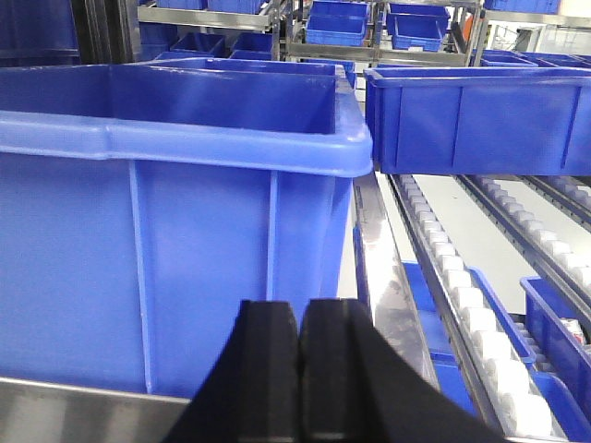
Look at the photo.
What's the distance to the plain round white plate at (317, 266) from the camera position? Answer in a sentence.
I don't see a plain round white plate.

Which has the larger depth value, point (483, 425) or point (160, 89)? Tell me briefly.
Looks like point (160, 89).

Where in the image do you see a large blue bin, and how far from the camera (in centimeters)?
(185, 232), 24.2 cm

